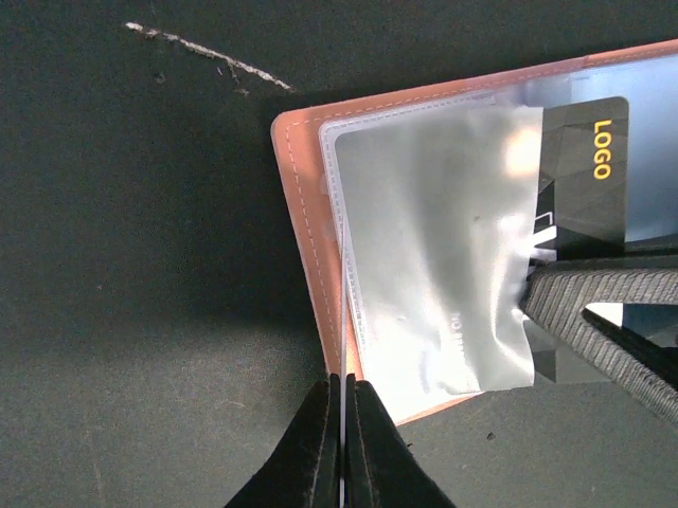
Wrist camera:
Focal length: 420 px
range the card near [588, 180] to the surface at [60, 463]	170 mm.
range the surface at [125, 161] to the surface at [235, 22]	45 mm.
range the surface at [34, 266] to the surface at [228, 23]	78 mm.
